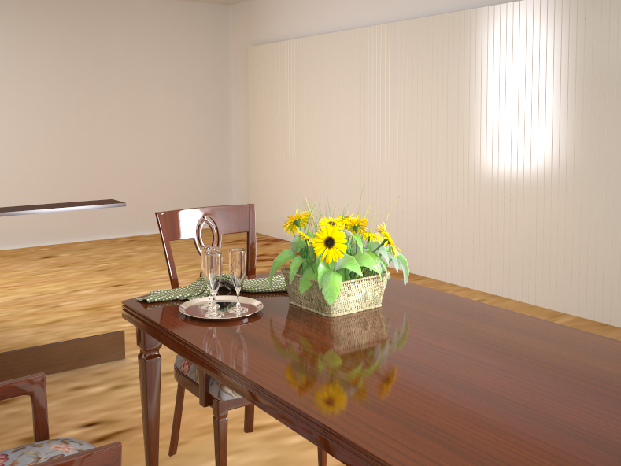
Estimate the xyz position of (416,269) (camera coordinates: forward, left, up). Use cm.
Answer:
(545, -81, -27)

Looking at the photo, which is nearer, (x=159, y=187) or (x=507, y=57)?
(x=507, y=57)

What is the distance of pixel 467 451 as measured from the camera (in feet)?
3.31

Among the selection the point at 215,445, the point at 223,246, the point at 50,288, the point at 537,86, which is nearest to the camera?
the point at 215,445

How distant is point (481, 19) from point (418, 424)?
13.4 feet

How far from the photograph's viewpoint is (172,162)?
24.0 feet

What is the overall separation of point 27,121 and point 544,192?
183 inches

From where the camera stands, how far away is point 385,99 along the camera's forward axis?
5522 mm

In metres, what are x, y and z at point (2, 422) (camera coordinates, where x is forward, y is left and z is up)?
(2.85, 1.25, -0.76)

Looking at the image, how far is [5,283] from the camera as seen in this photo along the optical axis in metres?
5.12

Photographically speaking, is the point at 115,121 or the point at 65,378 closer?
the point at 65,378

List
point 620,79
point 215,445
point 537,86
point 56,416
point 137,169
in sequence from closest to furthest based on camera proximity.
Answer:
point 215,445
point 56,416
point 620,79
point 537,86
point 137,169

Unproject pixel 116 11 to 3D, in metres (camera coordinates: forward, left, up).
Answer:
(6.72, 1.94, 2.22)

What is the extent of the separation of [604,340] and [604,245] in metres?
2.90

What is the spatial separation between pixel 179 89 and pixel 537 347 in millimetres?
6330

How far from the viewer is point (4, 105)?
624 centimetres

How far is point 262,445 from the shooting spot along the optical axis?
268 centimetres

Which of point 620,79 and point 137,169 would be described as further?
point 137,169

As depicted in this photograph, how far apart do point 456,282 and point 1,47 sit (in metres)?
4.51

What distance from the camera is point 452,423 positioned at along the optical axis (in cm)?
110

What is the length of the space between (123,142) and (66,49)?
3.52 ft

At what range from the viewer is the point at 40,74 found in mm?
6385

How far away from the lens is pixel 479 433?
107cm
